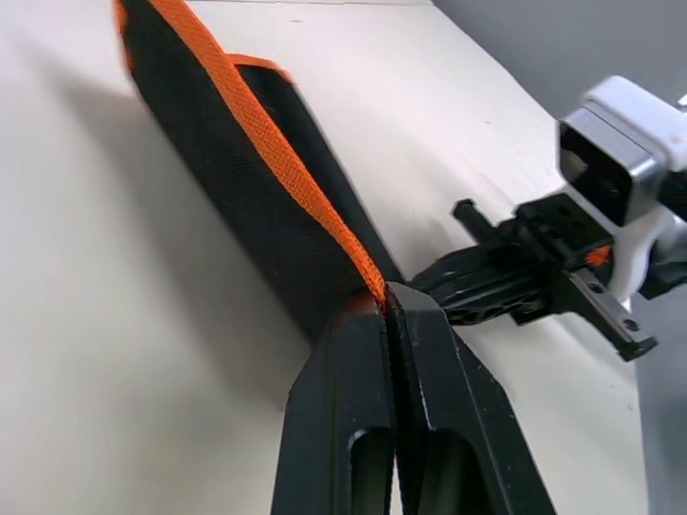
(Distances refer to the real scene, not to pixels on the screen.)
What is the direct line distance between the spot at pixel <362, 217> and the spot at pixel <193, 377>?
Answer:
8.7 cm
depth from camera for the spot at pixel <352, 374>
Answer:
6.4 cm
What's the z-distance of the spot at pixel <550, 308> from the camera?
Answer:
20.6 cm
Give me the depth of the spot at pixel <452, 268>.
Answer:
19.2 cm
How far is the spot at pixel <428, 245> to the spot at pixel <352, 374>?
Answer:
20.5 cm
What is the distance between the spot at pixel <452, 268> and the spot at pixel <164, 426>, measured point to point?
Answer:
13.1 cm
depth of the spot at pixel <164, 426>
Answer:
12.4 cm
